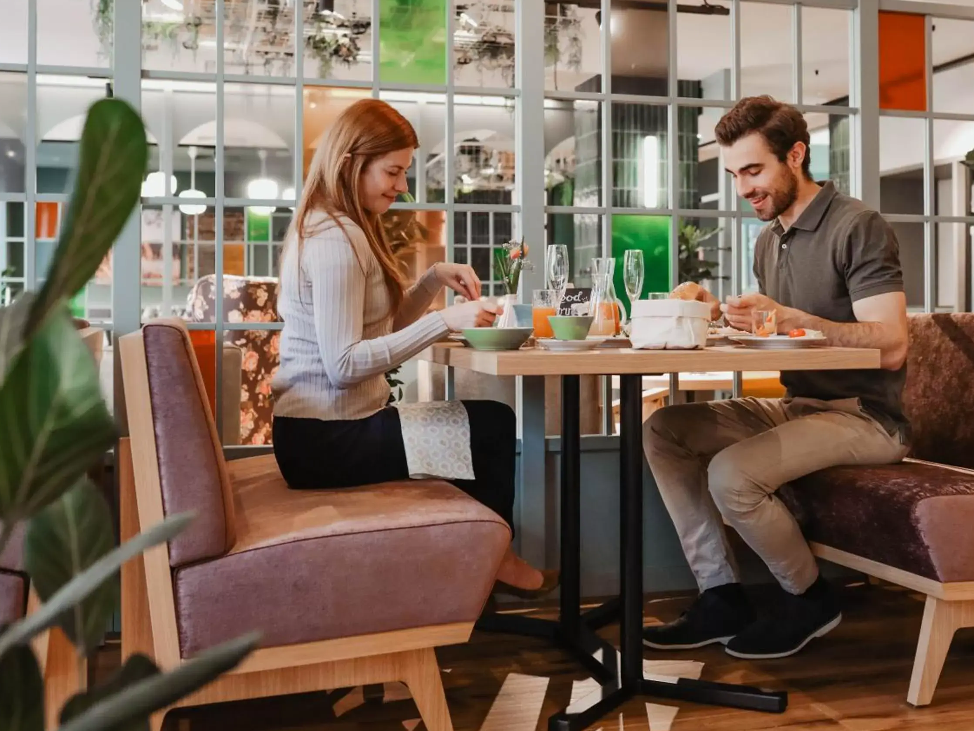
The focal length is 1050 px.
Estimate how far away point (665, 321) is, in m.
2.143
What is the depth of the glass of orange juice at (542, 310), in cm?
222.5
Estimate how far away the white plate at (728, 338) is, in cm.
247.7
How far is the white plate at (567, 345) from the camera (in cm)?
208.2
